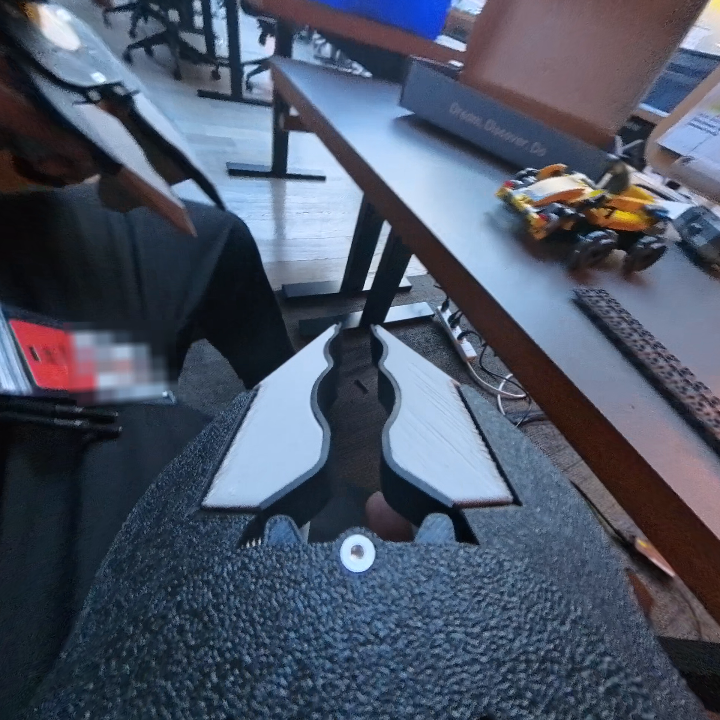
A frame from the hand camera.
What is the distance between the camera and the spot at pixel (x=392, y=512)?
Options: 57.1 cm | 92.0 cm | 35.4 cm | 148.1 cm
57.1 cm
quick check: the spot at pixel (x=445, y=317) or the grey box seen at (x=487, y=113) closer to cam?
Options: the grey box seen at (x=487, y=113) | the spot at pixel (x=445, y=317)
the grey box seen at (x=487, y=113)
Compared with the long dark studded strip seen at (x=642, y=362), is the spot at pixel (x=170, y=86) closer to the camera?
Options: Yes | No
No
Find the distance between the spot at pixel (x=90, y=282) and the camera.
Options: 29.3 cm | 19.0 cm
29.3 cm
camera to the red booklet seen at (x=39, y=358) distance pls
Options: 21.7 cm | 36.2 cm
21.7 cm
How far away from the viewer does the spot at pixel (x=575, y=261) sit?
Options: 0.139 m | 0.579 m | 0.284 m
0.284 m
